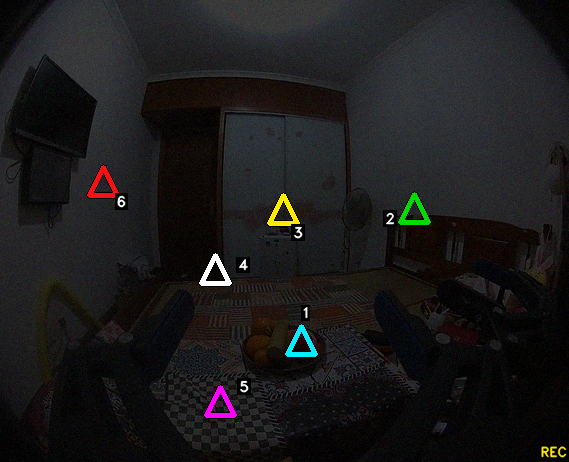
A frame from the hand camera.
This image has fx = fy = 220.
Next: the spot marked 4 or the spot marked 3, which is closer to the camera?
The spot marked 3 is closer to the camera.
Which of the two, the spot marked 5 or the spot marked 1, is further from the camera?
My answer is the spot marked 1.
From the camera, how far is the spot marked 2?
1.58 meters or so.
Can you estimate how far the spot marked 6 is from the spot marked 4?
The distance is about 1.87 meters.
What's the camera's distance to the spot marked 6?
Estimated at 1.35 meters.
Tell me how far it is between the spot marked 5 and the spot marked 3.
Somewhere around 2.23 meters.
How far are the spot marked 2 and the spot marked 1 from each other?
I get 1.59 meters.
